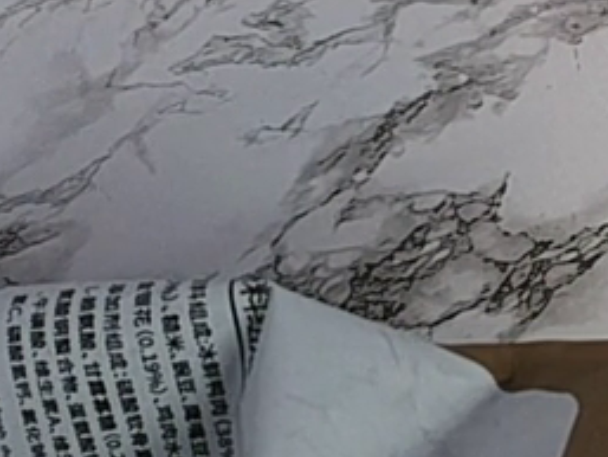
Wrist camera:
The spot at (72, 81) has a depth from the camera of 379 millimetres.
The spot at (419, 327) has a depth from the camera of 298 millimetres.
The spot at (424, 29) has a depth from the camera of 361 millimetres.
The spot at (171, 29) has a depth from the camera of 383 millimetres.
The spot at (299, 107) has a depth from the camera of 351 millimetres.
The spot at (488, 50) has a depth from the camera of 351 millimetres.
Judging by eye, the spot at (235, 155) is 345 millimetres from the camera.
Straight-line distance, the spot at (488, 50) to the spot at (171, 29): 153 millimetres.
